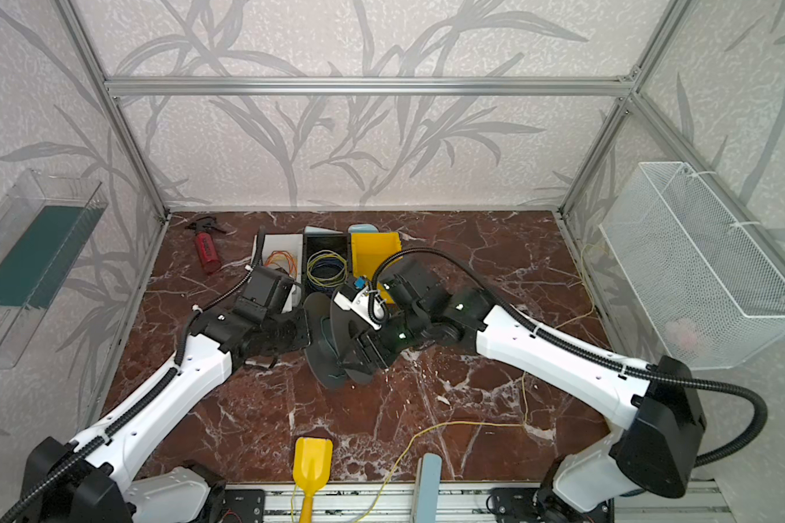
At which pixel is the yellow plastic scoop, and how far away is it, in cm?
(313, 457), 80.2 cm
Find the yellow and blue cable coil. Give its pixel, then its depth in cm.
(327, 270), 108.6 cm
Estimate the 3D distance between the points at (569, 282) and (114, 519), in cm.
104.9
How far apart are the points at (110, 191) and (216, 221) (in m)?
0.277
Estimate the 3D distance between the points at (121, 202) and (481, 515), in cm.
105.6
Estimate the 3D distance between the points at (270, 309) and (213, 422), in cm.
37.5
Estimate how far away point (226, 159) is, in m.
1.148
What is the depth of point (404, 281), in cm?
60.5
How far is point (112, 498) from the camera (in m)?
0.396
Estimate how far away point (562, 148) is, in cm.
113.0
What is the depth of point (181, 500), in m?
0.589
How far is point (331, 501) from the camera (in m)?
0.772
